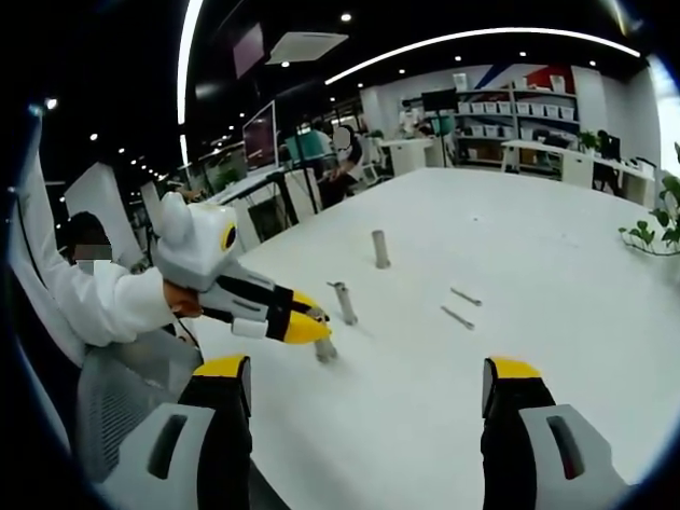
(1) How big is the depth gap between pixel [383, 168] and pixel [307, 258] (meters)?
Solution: 3.03
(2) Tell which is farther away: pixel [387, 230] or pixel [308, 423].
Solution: pixel [387, 230]
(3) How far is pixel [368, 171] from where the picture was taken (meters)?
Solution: 2.56
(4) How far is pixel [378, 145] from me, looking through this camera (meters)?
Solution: 3.36
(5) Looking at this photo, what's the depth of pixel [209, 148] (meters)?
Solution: 4.18
